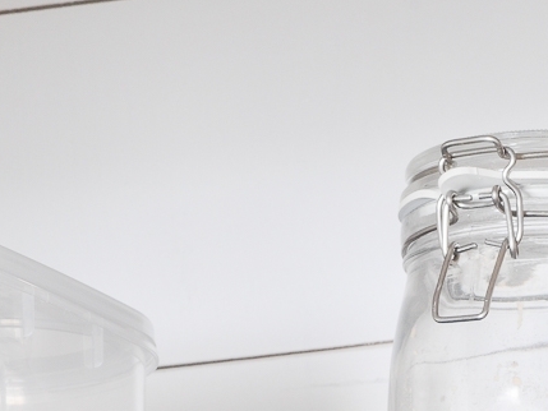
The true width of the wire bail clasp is 34 millimeters.
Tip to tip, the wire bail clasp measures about 71 millimeters.
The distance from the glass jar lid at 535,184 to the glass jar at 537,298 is 45 millimeters.
